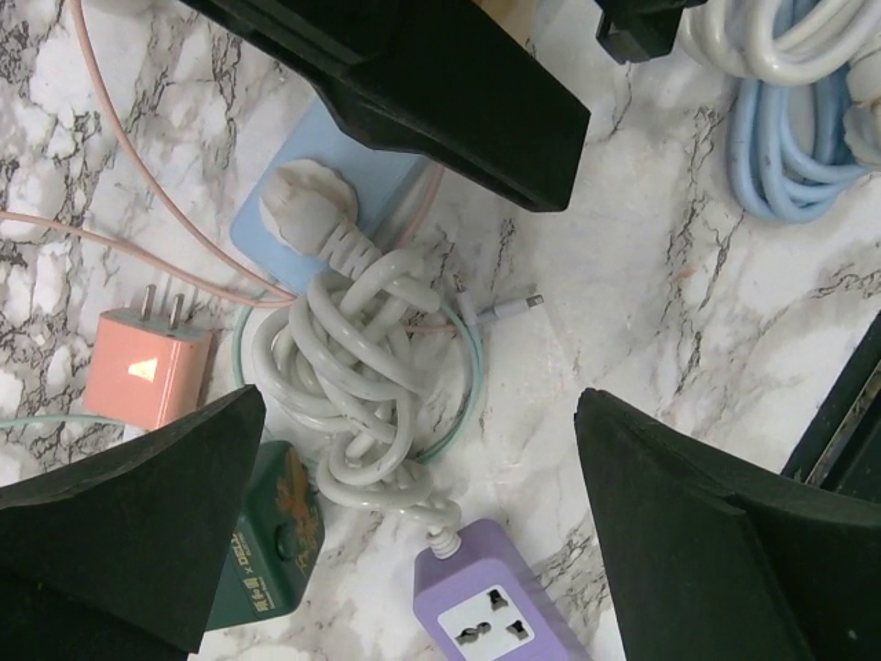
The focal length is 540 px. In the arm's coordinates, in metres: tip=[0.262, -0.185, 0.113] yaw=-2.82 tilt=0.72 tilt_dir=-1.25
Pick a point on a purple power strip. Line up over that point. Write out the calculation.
Purple power strip: at (482, 605)
Spot straight below the gripper: (432, 344)
Offset right in the image ≈ 0.021 m
Offset up in the image ≈ -0.111 m
Image right, in the arm's axes = (cos(yaw), sin(yaw)) = (cos(-2.82), sin(-2.82)) = (-0.949, -0.316)
Image up, in the arm's axes = (-sin(yaw), cos(yaw)) = (0.316, -0.949)
Move = offset right × image right + offset up × image up = 0.021 × (-0.949, -0.316) + (-0.111) × (0.316, -0.949) = (-0.055, 0.099) m
Target = tip + move = (0.262, -0.185) + (-0.055, 0.099) = (0.207, -0.086) m
Length of the move = √((-0.055)² + 0.099²) = 0.113 m
Lined up to begin with (within 0.02 m)? 0.113 ≥ 0.02, so no
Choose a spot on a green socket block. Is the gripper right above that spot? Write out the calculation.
Green socket block: at (277, 543)
Spot straight below the gripper: (432, 344)
Offset right in the image ≈ -0.060 m
Offset up in the image ≈ -0.071 m
Image right, in the arm's axes = (cos(yaw), sin(yaw)) = (cos(-2.82), sin(-2.82)) = (-0.949, -0.316)
Image up, in the arm's axes = (-sin(yaw), cos(yaw)) = (0.316, -0.949)
Move = offset right × image right + offset up × image up = -0.060 × (-0.949, -0.316) + (-0.071) × (0.316, -0.949) = (0.035, 0.086) m
Target = tip + move = (0.262, -0.185) + (0.035, 0.086) = (0.297, -0.099) m
Length of the move = √(0.035² + 0.086²) = 0.093 m
Lined up (within 0.02 m)? 0.093 ≥ 0.02, so no
